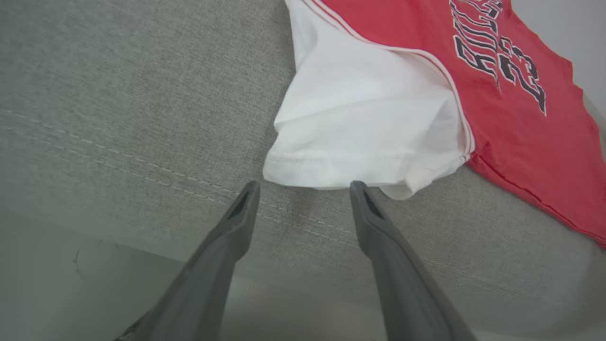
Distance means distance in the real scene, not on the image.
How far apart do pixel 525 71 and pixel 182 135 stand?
1.022 ft

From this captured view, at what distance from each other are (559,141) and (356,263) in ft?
0.874

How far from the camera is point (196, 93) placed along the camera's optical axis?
4.80 inches

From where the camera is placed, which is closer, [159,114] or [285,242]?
[159,114]

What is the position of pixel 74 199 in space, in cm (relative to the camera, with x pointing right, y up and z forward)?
(-11.7, -1.9, 11.5)

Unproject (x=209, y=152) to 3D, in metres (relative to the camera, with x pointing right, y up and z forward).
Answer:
(-0.050, 0.006, 0.125)

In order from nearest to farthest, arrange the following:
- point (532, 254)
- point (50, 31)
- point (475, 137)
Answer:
1. point (50, 31)
2. point (475, 137)
3. point (532, 254)

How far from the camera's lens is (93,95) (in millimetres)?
108

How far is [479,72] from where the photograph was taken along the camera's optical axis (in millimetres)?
186

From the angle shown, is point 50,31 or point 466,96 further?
point 466,96

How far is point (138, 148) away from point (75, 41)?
2.23 inches

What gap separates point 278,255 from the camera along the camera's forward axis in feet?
0.480

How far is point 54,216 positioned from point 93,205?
2.4cm

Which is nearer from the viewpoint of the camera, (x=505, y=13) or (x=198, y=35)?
(x=198, y=35)

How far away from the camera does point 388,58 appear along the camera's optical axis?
145 millimetres

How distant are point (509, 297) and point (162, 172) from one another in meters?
0.319

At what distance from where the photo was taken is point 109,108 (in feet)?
0.363

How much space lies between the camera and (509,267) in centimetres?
20.4

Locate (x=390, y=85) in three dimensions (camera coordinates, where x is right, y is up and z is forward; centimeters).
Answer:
(5.4, 4.8, 14.0)

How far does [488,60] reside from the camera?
0.642ft

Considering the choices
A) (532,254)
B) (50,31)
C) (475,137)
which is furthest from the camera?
(532,254)

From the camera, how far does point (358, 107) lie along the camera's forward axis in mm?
133

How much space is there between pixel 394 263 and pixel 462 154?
0.421ft
